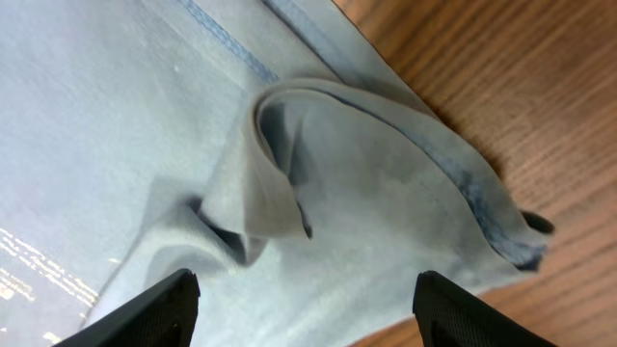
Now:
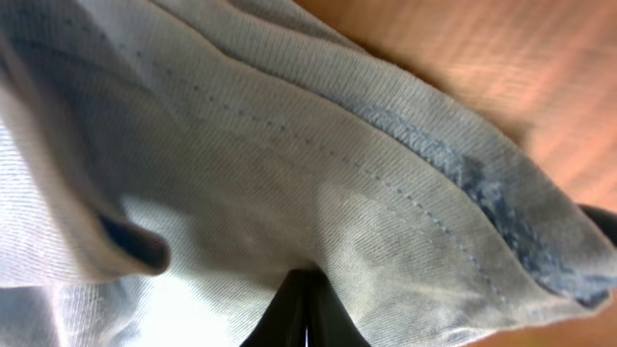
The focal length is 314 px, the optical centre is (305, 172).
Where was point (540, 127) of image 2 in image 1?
[589, 210]
